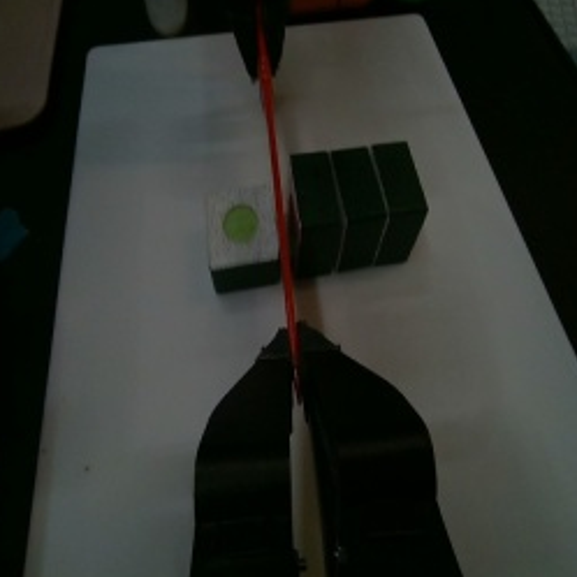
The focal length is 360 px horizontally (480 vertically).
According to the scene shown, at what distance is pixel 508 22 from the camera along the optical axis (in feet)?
0.981

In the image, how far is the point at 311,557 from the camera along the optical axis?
0.151 metres

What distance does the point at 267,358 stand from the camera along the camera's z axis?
4.26 inches

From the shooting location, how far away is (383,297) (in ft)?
0.664

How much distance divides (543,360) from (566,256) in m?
0.060

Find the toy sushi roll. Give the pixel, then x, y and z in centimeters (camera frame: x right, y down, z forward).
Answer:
[360,209], at (3.5, -2.9, 17.4)

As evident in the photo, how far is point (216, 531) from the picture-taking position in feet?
0.230

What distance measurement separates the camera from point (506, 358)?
0.628 feet

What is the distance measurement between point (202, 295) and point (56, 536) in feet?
0.350

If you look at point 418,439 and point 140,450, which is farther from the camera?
point 140,450

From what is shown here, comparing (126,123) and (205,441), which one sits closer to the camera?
(205,441)

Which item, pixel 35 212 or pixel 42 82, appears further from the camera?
pixel 42 82

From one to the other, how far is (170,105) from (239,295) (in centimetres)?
12.7

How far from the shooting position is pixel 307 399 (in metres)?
0.120

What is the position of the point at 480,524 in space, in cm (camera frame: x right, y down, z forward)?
(8.8, 8.1, 16.2)

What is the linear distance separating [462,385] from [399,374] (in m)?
0.033

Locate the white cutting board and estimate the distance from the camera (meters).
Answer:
(478, 337), 0.195 meters

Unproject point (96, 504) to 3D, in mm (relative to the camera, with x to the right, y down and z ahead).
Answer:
(-88, 74, 161)

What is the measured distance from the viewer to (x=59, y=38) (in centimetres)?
27.9
